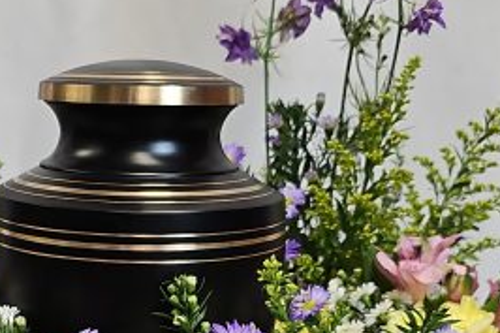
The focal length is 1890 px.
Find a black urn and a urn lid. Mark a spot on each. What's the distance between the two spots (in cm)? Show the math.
Black urn: at (132, 207), depth ≈ 106.1 cm
Urn lid: at (140, 85), depth ≈ 107.0 cm
Difference in the image plane ≈ 7.0 cm
Depth difference = 107.0 - 106.1 = 0.9 cm
Total distance = sqrt(difference in the image plane^2 + depth difference^2) = sqrt(7.0^2 + 0.9^2) = 7.1 cm
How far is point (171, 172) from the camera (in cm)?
109.0
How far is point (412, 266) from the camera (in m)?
1.216
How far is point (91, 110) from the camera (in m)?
1.091
